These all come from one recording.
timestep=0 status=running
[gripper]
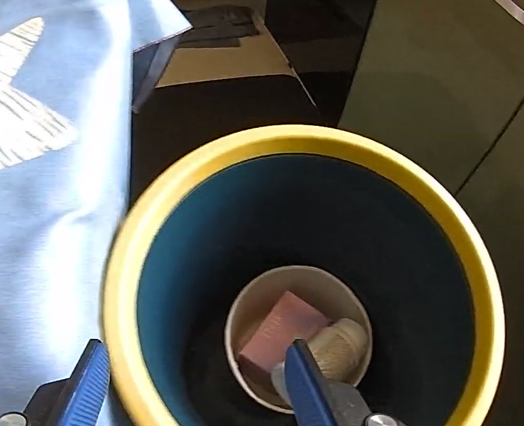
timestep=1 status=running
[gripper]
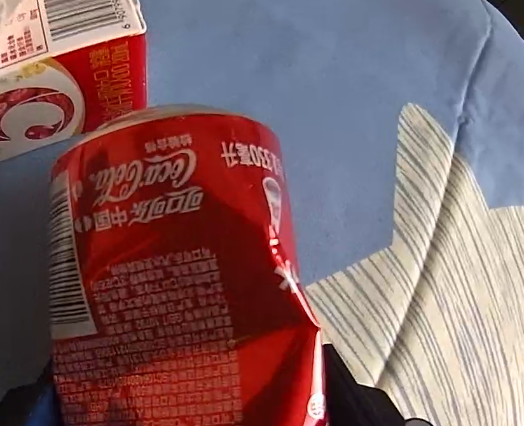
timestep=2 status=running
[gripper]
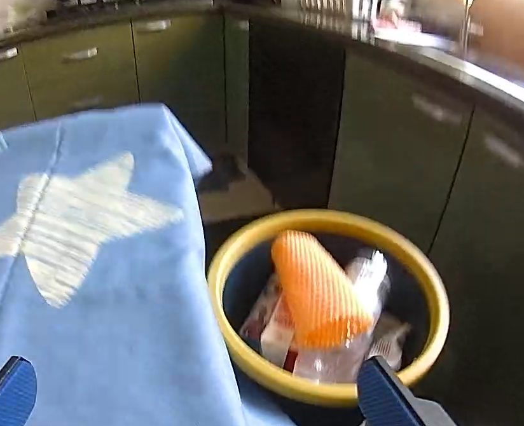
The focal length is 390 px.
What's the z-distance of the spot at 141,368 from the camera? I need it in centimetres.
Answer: 22.1
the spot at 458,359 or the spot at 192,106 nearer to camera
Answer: spot at 458,359
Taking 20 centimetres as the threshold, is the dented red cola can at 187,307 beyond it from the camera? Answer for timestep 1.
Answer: no
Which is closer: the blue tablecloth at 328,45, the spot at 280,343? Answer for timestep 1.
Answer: spot at 280,343
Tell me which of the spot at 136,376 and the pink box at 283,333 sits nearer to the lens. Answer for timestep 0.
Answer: spot at 136,376
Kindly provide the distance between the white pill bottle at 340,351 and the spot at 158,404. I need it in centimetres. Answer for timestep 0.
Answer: 17.8
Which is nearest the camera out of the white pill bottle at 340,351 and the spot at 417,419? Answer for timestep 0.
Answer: spot at 417,419
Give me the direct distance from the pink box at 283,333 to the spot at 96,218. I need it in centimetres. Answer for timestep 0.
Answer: 22.4
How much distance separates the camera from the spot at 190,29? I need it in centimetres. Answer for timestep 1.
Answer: 16.1
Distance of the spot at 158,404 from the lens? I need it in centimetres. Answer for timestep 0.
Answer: 15.7
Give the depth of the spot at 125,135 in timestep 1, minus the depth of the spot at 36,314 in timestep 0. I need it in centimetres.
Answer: -3.8
